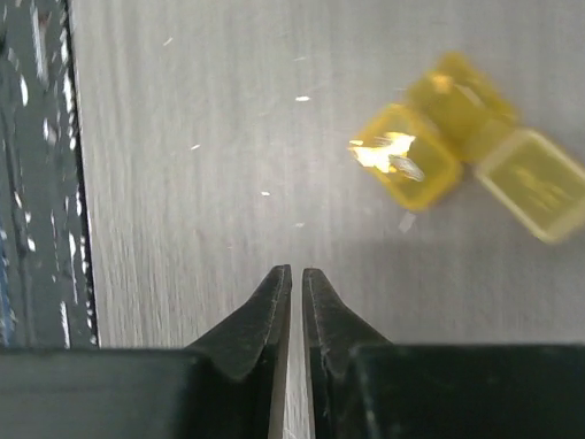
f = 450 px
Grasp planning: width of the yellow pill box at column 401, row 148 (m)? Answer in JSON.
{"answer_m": 0.029}

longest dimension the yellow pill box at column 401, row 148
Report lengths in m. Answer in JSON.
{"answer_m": 0.042}

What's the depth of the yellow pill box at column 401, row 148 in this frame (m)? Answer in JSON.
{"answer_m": 0.185}

